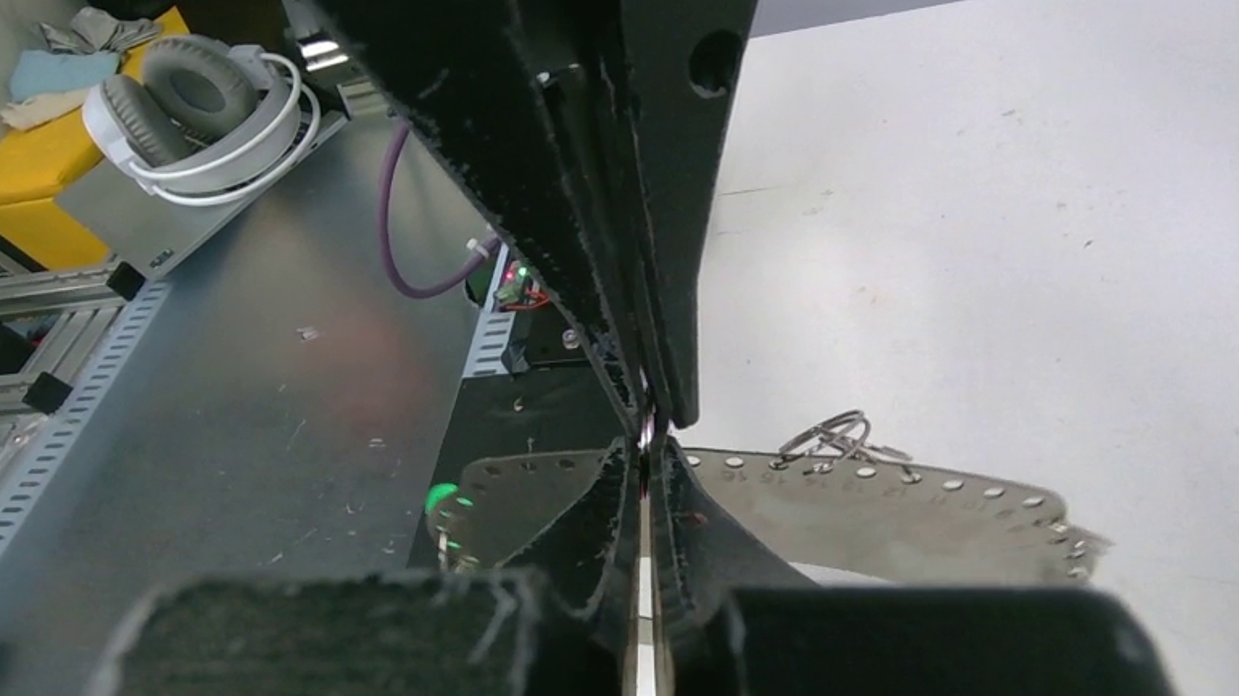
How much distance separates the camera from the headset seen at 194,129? Approx. 71.7 cm
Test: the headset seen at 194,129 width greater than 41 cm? No
